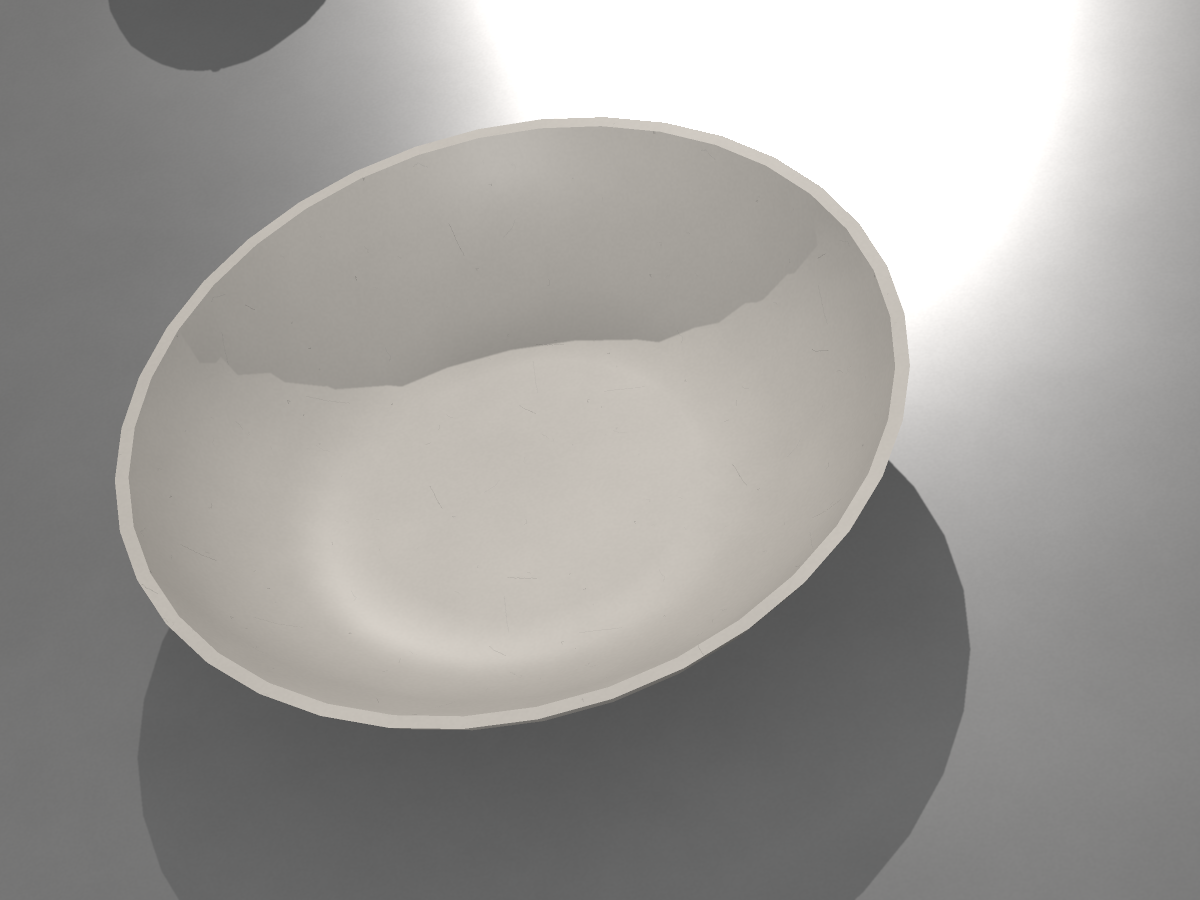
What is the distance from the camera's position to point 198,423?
2.186ft

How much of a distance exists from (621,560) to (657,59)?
16.0cm

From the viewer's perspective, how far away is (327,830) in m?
0.613

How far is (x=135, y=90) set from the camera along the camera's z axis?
0.779 metres

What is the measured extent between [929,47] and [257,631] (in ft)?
0.734

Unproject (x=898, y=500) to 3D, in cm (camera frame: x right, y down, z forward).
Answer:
(6.2, 1.1, 64.0)

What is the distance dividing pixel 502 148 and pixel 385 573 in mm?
106

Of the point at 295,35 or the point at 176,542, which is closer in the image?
the point at 176,542

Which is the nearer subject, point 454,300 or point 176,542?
point 176,542

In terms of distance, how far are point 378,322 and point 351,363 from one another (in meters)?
0.012

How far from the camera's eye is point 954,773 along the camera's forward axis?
0.592 meters

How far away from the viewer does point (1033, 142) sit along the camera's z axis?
70.1 centimetres

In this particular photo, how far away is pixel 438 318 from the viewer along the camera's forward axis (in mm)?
692

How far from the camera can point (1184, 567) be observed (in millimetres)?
613

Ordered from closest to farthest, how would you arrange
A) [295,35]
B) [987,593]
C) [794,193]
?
[987,593] < [794,193] < [295,35]

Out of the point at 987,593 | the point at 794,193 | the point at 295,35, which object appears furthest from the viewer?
the point at 295,35

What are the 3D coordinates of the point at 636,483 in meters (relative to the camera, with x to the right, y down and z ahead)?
(0.008, 0.007, 0.652)

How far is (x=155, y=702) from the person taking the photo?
0.645m

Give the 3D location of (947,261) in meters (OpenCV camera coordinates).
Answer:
(0.077, -0.042, 0.682)

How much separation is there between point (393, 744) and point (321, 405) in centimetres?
9.2

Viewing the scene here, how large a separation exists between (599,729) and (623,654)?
1.6 cm

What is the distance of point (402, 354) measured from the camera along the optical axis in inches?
27.11

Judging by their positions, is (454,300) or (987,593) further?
(454,300)
